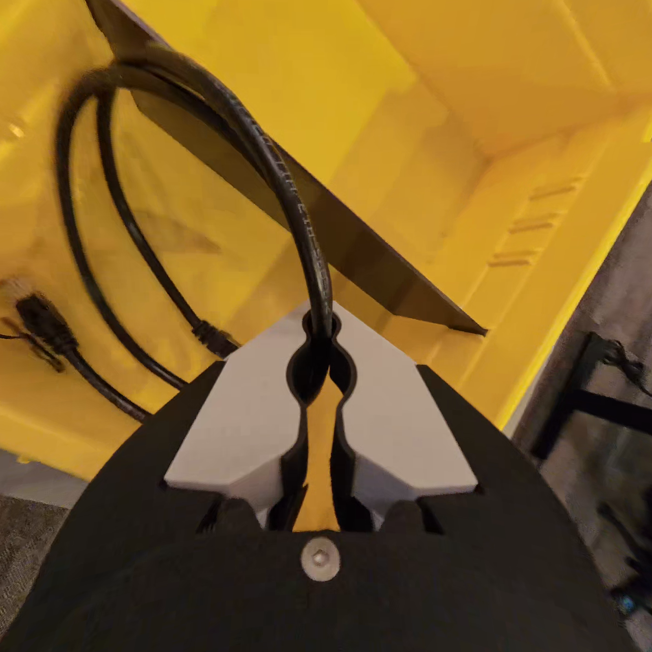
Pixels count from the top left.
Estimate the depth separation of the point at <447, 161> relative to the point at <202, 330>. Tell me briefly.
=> Close to 5.1 centimeters.
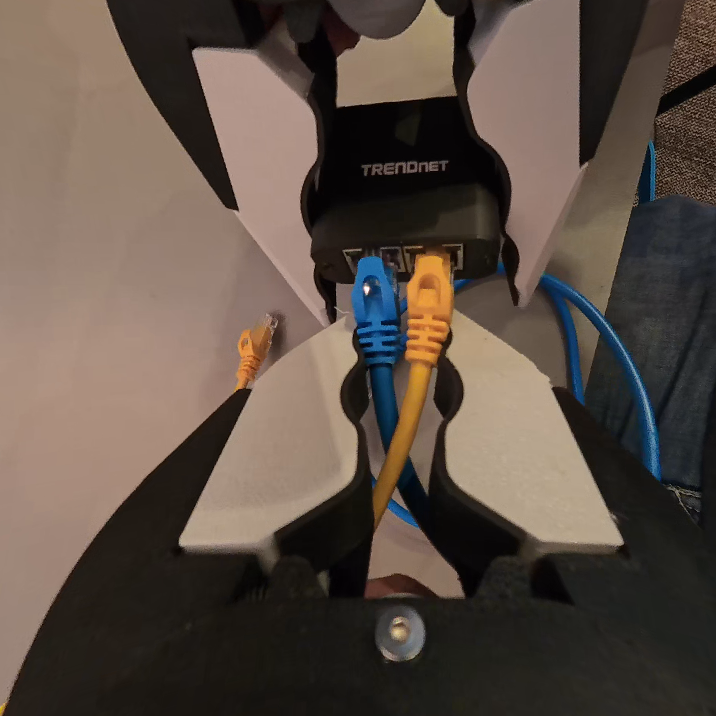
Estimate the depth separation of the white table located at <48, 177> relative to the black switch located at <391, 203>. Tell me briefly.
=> Close to 13.9 centimeters.
